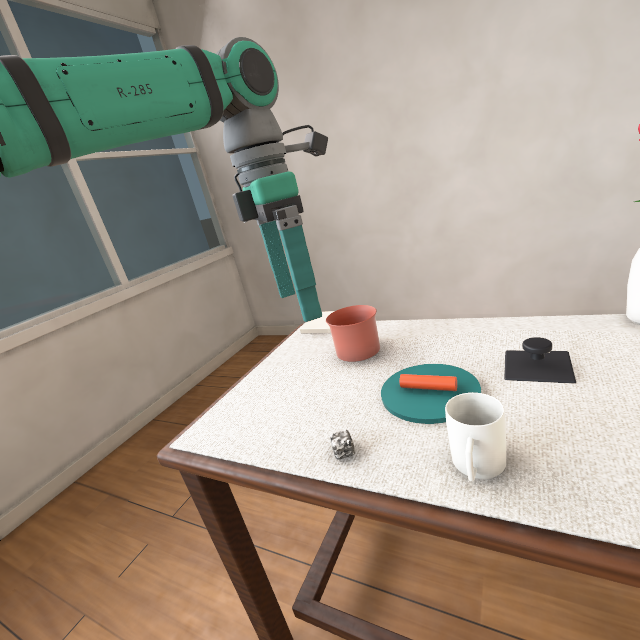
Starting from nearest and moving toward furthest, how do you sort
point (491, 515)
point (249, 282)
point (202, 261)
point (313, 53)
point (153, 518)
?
1. point (491, 515)
2. point (153, 518)
3. point (313, 53)
4. point (202, 261)
5. point (249, 282)

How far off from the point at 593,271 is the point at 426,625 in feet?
6.33

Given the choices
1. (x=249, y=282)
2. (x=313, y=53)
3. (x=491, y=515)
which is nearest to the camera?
(x=491, y=515)

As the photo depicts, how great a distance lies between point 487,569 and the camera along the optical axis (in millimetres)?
1068

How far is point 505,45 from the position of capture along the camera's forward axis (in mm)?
1759

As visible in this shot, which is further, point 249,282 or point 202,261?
point 249,282

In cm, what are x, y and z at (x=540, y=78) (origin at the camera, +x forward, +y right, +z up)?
(175.5, 107.4, 117.6)

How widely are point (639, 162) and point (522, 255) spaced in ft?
2.10

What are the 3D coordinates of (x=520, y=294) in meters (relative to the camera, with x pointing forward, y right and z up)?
(2.204, 1.226, 0.156)

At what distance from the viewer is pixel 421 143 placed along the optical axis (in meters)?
2.09

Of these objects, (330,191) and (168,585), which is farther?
(330,191)

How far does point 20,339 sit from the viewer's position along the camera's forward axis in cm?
172.6

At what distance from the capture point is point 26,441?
175.3cm

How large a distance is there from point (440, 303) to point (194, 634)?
2.10 meters

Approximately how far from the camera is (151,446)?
2.04m

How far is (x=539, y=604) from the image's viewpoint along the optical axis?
0.96 m

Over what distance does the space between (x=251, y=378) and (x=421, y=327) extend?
0.46m

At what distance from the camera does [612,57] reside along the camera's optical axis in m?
1.62

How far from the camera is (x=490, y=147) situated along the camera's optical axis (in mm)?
1958

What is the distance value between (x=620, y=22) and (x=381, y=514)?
2255 mm

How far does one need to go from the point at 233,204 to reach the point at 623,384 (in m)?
2.73

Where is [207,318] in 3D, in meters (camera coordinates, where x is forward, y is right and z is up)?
(2.790, -0.871, 0.012)

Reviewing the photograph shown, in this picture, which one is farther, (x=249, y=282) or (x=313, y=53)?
(x=249, y=282)
